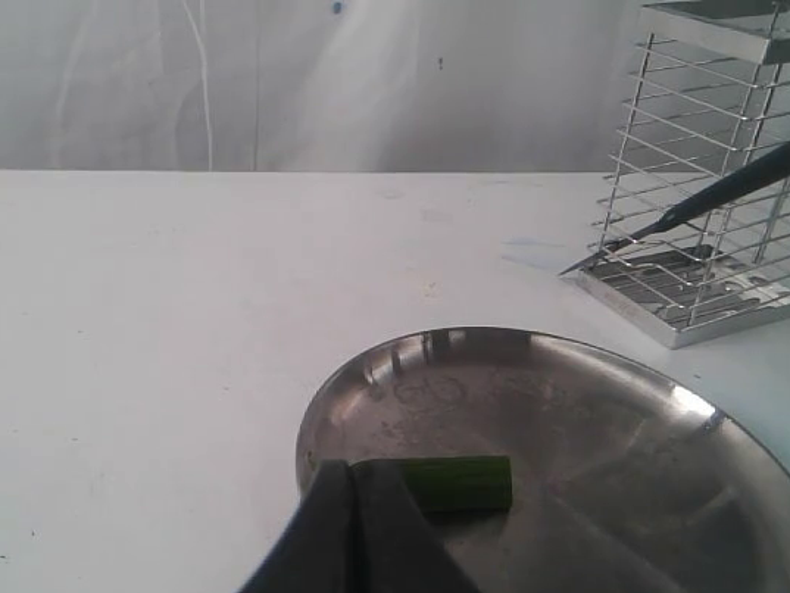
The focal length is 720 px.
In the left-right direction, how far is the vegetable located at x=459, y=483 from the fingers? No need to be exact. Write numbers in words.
right two inches
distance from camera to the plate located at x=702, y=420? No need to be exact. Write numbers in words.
seventeen inches
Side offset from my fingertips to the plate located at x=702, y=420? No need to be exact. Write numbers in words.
right eight inches
